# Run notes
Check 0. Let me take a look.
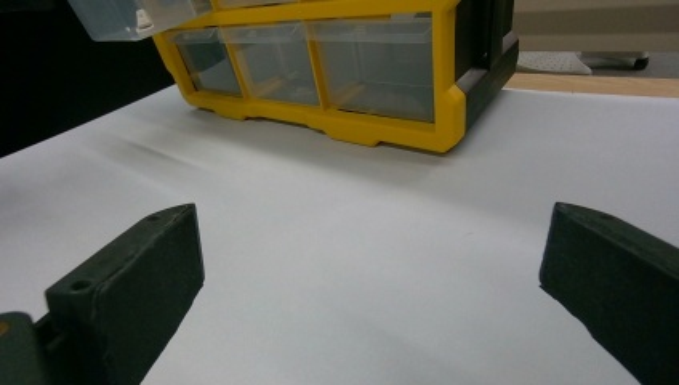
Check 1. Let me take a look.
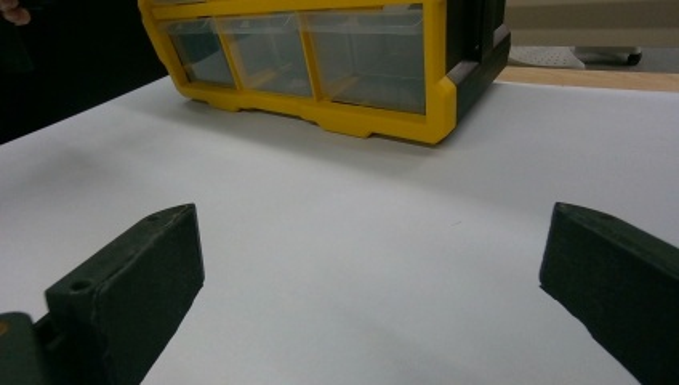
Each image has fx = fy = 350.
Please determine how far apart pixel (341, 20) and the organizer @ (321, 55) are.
About 0.049 m.
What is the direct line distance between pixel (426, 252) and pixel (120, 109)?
About 0.519 m.
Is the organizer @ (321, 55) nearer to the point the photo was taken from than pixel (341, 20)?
Nope.
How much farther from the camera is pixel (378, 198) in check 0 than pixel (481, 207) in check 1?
0.034 m.
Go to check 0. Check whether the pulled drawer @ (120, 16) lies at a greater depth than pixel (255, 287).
Yep.
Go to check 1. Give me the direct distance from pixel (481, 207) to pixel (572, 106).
About 0.156 m.
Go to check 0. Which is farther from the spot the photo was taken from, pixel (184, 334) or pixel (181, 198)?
Pixel (181, 198).
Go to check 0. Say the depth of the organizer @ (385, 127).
About 0.290 m.
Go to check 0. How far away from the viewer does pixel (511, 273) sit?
About 0.180 m.
